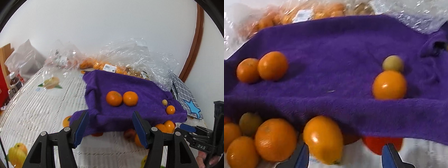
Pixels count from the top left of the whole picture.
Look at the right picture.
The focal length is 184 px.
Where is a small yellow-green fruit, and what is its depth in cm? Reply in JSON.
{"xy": [393, 62], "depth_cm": 19.7}
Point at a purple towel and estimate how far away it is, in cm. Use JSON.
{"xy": [341, 53], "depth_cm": 26.4}
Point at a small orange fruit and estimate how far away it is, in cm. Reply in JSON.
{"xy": [389, 85], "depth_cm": 16.2}
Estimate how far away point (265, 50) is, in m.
0.321
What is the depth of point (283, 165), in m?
0.088
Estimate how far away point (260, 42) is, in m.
0.323
